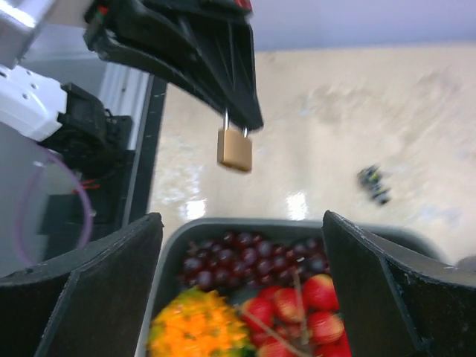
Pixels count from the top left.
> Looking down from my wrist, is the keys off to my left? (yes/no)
no
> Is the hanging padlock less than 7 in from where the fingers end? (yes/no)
yes
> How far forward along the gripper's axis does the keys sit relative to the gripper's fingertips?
around 7.7 in
